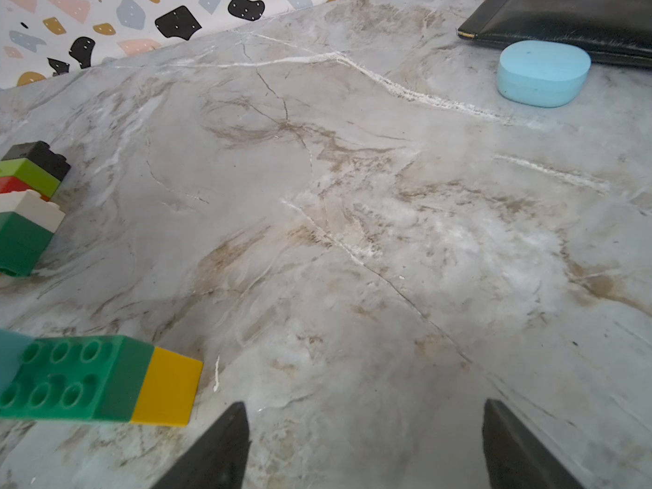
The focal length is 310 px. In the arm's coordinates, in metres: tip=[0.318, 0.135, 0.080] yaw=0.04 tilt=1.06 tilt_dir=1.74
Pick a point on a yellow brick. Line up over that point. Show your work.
Yellow brick: at (164, 405)
Where the gripper would land: (398, 434)
Error right in the picture ~ -0.115 m
Error up in the picture ~ 0.010 m
Picture right, in the arm's axes = (cos(yaw), sin(yaw)) = (cos(0.04), sin(0.04)) = (0.999, 0.040)
Picture up, in the arm's axes = (-sin(yaw), cos(yaw)) = (-0.040, 0.999)
Move = error right * picture right + error up * picture up = -0.115 * (0.999, 0.040) + 0.010 * (-0.040, 0.999) = (-0.115, 0.005) m
New position = tip + move = (0.318, 0.135) + (-0.115, 0.005) = (0.203, 0.140) m
Distance to move = sqrt((-0.115)**2 + 0.005**2) = 0.115 m
Lined up already (within 0.02 m)? 0.115 >= 0.02, so no
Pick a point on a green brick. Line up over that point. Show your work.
Green brick: at (80, 376)
Where the gripper would land: (398, 434)
Error right in the picture ~ -0.125 m
Error up in the picture ~ 0.016 m
Picture right, in the arm's axes = (cos(yaw), sin(yaw)) = (cos(0.04), sin(0.04)) = (0.999, 0.040)
Picture up, in the arm's axes = (-sin(yaw), cos(yaw)) = (-0.040, 0.999)
Move = error right * picture right + error up * picture up = -0.125 * (0.999, 0.040) + 0.016 * (-0.040, 0.999) = (-0.126, 0.011) m
New position = tip + move = (0.318, 0.135) + (-0.126, 0.011) = (0.192, 0.146) m
Distance to move = sqrt((-0.126)**2 + 0.011**2) = 0.126 m
Lined up already (within 0.02 m)? 0.126 >= 0.02, so no
